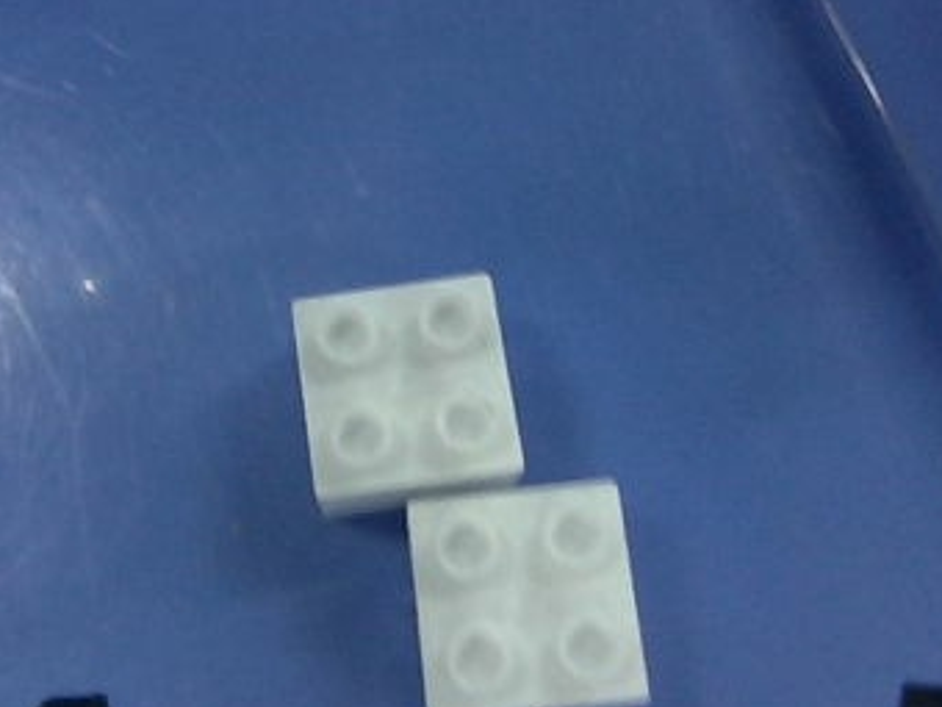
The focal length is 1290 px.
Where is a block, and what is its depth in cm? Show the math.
Pixel: (522, 569)
Edges: (419, 614), (634, 590)
Size in pixels = √((634 - 419)² + (614 - 590)²) = 216 px
True size ≈ 3.2 cm
Depth = focal length × true size / size in pixels = 1290 × 3.2 / 216 = 19.1 cm
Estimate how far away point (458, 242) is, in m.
0.228
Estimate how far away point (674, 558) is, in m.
0.210
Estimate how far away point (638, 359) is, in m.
0.221
